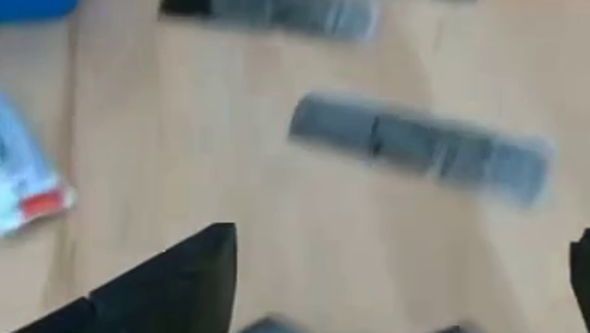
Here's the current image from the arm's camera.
- Work out how far the spot at (425, 45) is from the camera's viewpoint.
A. 6.6 in
B. 49.7 in
C. 12.9 in
D. 25.3 in
- C. 12.9 in
- Tell me how far into the scene the spot at (135, 96) sits, measured from the camera.
A. 18.7 in
B. 13.0 in
C. 9.1 in
- B. 13.0 in
- What's the camera depth reading for the spot at (337, 67)?
A. 3.7 in
B. 2.0 in
C. 12.8 in
D. 6.9 in
- C. 12.8 in
- please estimate depth for the spot at (307, 159)
A. 11.7 in
B. 8.0 in
C. 5.4 in
D. 17.2 in
- A. 11.7 in
